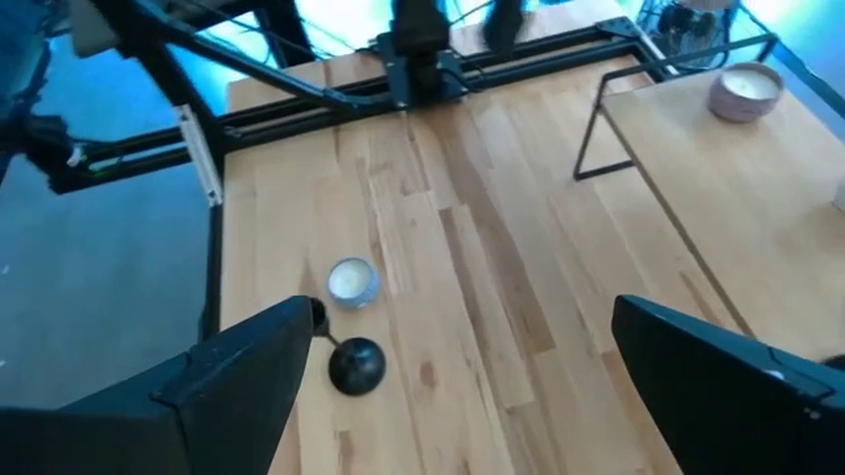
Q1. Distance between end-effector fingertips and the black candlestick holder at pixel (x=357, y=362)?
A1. 0.418 m

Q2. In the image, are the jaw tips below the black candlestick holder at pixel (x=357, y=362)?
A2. no

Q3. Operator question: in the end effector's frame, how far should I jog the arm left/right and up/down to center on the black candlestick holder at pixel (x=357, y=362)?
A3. left 0.098 m, then down 0.252 m

